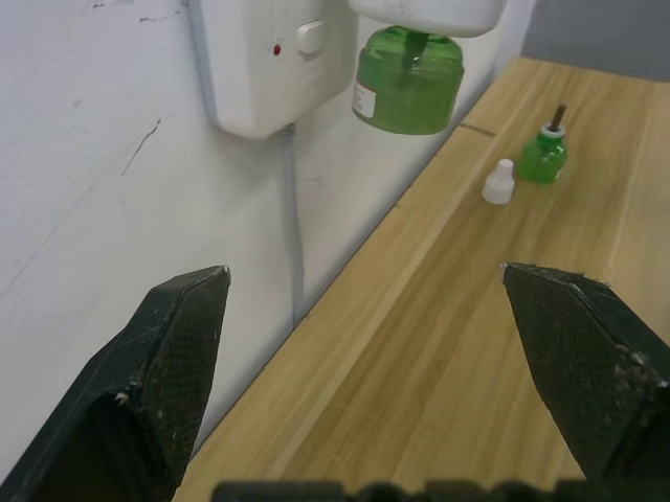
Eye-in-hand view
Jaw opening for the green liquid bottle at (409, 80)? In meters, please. It measures about 0.043 m.
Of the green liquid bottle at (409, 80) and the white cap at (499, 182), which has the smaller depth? Looks like the green liquid bottle.
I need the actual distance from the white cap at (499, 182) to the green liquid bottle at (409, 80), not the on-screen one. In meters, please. Straight line: 0.274 m.
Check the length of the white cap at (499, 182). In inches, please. Around 1.8 in, longest side.
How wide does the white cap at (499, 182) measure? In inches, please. About 1.1 in across.
